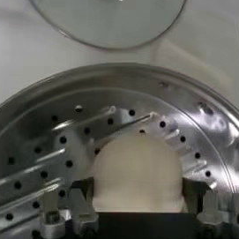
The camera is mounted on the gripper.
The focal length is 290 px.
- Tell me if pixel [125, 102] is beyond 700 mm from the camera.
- no
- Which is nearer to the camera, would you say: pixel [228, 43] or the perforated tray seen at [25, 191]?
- the perforated tray seen at [25, 191]
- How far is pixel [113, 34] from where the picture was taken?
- around 46.0 cm
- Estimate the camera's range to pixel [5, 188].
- around 26.2 cm
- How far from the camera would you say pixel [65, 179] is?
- around 27.7 cm
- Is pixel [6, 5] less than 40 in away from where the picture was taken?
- yes
